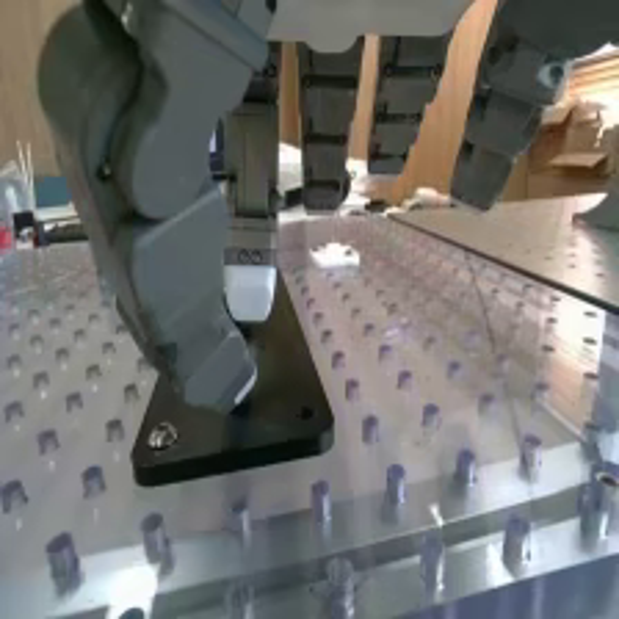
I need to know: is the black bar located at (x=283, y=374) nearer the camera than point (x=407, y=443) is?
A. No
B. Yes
A
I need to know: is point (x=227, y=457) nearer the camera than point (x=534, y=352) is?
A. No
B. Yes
B
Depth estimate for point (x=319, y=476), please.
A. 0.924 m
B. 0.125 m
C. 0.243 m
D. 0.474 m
B
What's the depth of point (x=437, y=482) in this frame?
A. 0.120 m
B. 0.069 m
A
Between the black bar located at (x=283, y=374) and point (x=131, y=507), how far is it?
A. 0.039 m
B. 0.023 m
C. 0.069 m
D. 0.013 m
C
